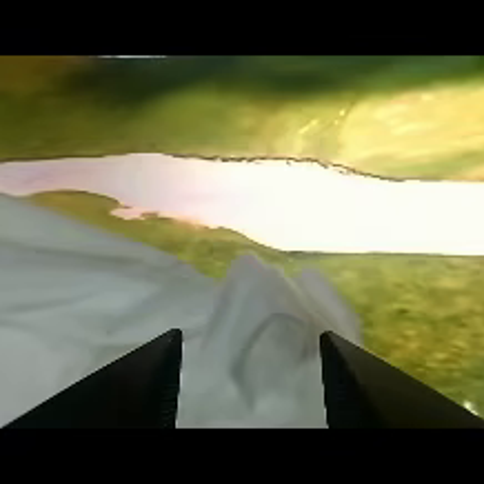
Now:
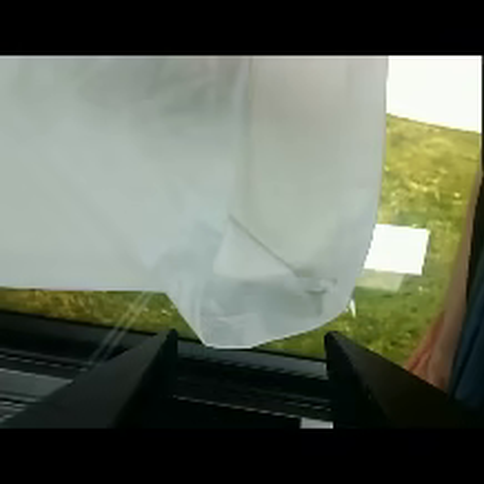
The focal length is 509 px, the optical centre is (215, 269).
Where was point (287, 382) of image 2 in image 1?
out of view
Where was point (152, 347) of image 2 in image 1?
on the gripper
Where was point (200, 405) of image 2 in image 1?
out of view
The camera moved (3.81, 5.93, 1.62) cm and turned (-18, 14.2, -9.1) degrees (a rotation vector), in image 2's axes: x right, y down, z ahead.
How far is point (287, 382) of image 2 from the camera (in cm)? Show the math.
Match in image 1: out of view, so can't triangulate
Depth by eye ≈ 33.8 cm
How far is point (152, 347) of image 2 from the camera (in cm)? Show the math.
Match in image 1: it moves with the camera, so can't triangulate
Depth by eye ≈ 14.5 cm
